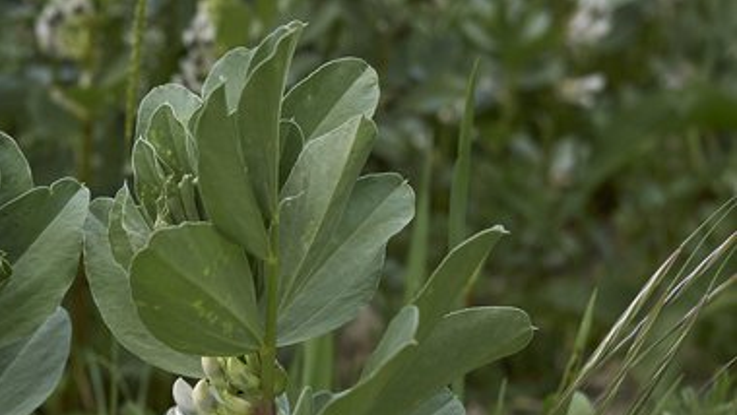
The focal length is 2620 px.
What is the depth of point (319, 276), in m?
1.293
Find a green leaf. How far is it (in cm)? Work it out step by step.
Position in the image: (264, 113)
Endpoints: (255, 255), (276, 30)
Span in the image = √((276 - 255)² + (255 - 30)²) = 226 px
Physical span ≈ 10.5 cm
Depth = focal length · physical span / span in the image = 2620 · 10.5 / 226 = 121.7 cm
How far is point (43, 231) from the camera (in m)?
1.341
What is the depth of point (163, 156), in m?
1.274
